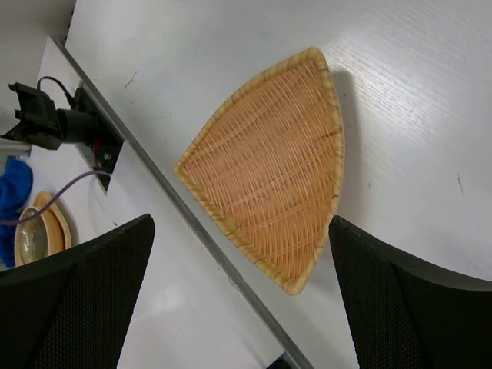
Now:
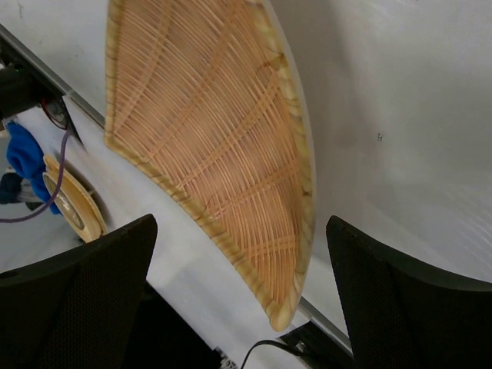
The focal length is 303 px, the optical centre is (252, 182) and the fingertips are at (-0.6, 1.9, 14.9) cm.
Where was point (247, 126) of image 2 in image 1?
[291, 173]
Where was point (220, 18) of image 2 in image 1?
[303, 113]
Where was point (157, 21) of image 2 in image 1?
[259, 108]
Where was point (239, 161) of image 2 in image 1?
[276, 196]
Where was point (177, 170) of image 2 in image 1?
[222, 200]
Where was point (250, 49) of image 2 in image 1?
[315, 129]
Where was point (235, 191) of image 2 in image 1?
[265, 217]
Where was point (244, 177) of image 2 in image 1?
[277, 206]
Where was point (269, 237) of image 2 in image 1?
[289, 243]
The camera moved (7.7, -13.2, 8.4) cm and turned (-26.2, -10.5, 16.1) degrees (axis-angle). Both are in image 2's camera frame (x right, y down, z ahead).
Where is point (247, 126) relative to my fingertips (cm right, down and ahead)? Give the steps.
In image 1: (291, 173)
Lens distortion: small
Corrected for the turn = (291, 173) rotated by (26.2, 10.5, -16.1) degrees = (333, -3)
Shift in y = -3 - 126 = -129 px
Pixels from centre = -3 - 182 = -185 px
Depth = (focal length * move down - pixels from centre * move ahead) / shift = (303 * (-13.2) - (-185) * 8.4) / (-129) = (-3999.6 - (-1554)) / (-129) = -2445.6 / (-129) = 19.0 cm
Right of the camera = (x - centre x) * depth / focal length = (247 - 252) * 19.0 / 303 = -0.3 cm
Down from the camera = (y - centre y) * depth / focal length = (126 - 182) * 19.0 / 303 = -3.5 cm
Offset = (right, down, depth) - fingertips = (-0.3, -3.5, 19.0) - (-0.6, 1.9, 14.9) = (0.3, -5.4, 4.1) cm
Between the fingers? no
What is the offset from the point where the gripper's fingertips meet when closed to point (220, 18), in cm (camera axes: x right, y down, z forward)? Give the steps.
In image 1: (303, 113)
Lens distortion: small
Corrected for the turn = (303, 113) rotated by (26.2, 10.5, -16.1) degrees = (333, -98)
Shift in y = -98 - 18 = -116 px
Pixels from centre = -98 - 182 = -280 px
Depth = (focal length * move down - pixels from centre * move ahead) / shift = (303 * (-13.2) - (-280) * 8.4) / (-116) = (-3999.6 - (-2352)) / (-116) = -1647.6 / (-116) = 14.2 cm
Right of the camera = (x - centre x) * depth / focal length = (220 - 252) * 14.2 / 303 = -1.5 cm
Down from the camera = (y - centre y) * depth / focal length = (18 - 182) * 14.2 / 303 = -7.7 cm
Offset = (right, down, depth) - fingertips = (-1.5, -7.7, 14.2) - (-0.6, 1.9, 14.9) = (-0.9, -9.6, -0.7) cm
Between the fingers? no
